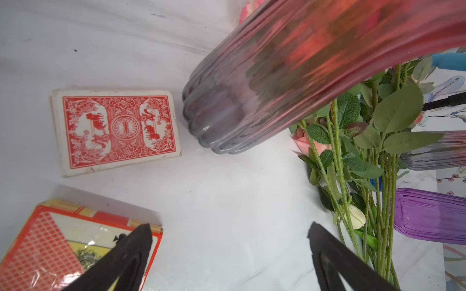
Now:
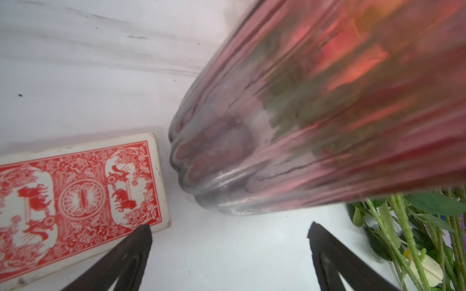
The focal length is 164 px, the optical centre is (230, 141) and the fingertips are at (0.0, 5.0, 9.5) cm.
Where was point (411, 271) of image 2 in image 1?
[344, 219]
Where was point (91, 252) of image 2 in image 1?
[131, 161]
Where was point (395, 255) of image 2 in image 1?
[336, 207]
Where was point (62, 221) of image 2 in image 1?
[113, 139]
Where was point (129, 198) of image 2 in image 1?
[155, 132]
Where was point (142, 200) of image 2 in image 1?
[163, 135]
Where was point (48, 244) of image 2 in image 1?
[105, 151]
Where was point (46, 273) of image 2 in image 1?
[105, 168]
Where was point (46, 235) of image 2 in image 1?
[104, 145]
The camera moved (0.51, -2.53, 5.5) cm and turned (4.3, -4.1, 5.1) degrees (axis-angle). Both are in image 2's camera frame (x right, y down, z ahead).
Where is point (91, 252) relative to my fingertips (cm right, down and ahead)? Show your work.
Same point in image 1: (131, 161)
Lens distortion: small
Corrected for the turn = (131, 161) rotated by (-4.3, 4.1, -5.1) degrees = (148, 181)
Shift in y = 181 − 252 = -71 px
Pixels from centre = 181 − 141 = 40 px
Depth = (focal length × move down − pixels from centre × move ahead) ÷ shift = (164 × (-2.53) − 40 × 5.5) ÷ (-71) = (-414.92 − 220) ÷ (-71) = -634.92 ÷ (-71) = 8.9 cm
Right of the camera ≈ -7.7 cm
Down from the camera ≈ 5.7 cm
From the fingertips = (right, down, depth) − fingertips = (-7.7, 5.7, 8.9) − (0.0, 5.0, 9.5) = (-7.7, 0.7, -0.6) cm
Between the fingers? no
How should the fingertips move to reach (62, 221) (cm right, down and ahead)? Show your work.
Same point in image 1: (113, 139)
Lens distortion: small
Corrected for the turn = (113, 139) rotated by (-4.3, 4.1, -5.1) degrees = (130, 161)
Shift in x = 130 − 62 = 68 px
Pixels from centre = 130 − 230 = -100 px
Depth = (focal length × move right − pixels from centre × move ahead) ÷ shift = (164 × 0.51 − (-100) × 5.5) ÷ 68 = (83.64 − (-550)) ÷ 68 = 633.64 ÷ 68 = 9.3 cm
Right of the camera ≈ -9.6 cm
Down from the camera ≈ 4.3 cm
From the fingertips = (right, down, depth) − fingertips = (-9.6, 4.3, 9.3) − (0.0, 5.0, 9.5) = (-9.6, -0.7, -0.2) cm
Between the fingers? no
